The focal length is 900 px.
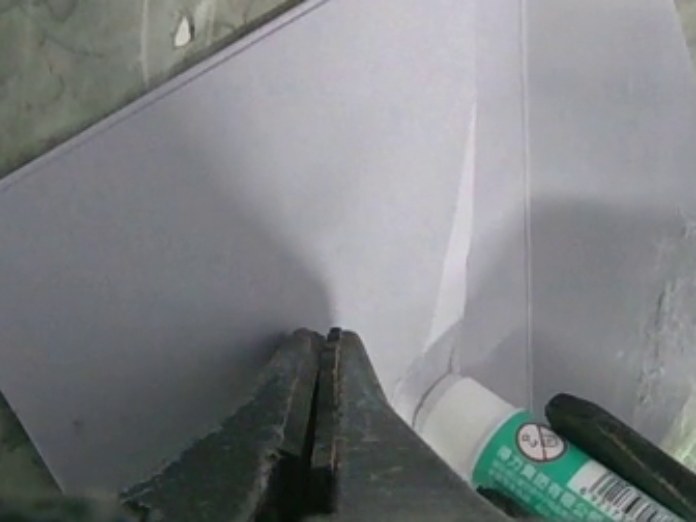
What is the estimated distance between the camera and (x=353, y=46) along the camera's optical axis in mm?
132

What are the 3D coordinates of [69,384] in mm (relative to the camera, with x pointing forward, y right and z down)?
(119, -37, 16)

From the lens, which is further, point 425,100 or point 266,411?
point 425,100

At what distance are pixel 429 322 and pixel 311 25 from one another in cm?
7.4

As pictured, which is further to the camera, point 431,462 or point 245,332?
point 245,332

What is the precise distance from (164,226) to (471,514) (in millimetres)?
63

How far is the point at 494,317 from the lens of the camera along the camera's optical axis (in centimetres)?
19.9

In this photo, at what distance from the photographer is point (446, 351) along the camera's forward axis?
18.9 centimetres

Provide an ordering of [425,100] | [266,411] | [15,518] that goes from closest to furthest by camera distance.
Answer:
[15,518], [266,411], [425,100]

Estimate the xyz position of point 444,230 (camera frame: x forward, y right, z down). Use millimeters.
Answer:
(170, 18, -6)

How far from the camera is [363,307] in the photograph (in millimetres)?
160

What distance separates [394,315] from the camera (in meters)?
0.168

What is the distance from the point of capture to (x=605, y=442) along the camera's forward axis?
17.6 cm

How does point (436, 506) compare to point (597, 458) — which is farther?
point (597, 458)

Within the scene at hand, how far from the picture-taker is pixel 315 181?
0.138m

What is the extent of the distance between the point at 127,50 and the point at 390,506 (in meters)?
0.062

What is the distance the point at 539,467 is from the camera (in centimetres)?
17.3

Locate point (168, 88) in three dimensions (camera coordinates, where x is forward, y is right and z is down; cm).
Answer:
(11.1, -2.2, -2.2)

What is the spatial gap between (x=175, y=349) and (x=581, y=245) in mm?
123

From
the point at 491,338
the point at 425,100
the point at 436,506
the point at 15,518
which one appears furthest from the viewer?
the point at 491,338

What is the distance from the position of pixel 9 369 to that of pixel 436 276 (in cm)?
8.7

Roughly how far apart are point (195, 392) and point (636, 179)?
0.466 feet

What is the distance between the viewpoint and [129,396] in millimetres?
128
